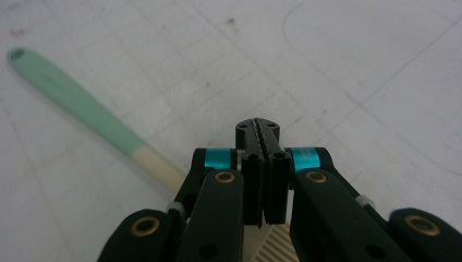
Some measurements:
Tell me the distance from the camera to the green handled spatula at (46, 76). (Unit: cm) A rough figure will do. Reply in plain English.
By my estimate, the green handled spatula at (46, 76) is 14 centimeters from the camera.
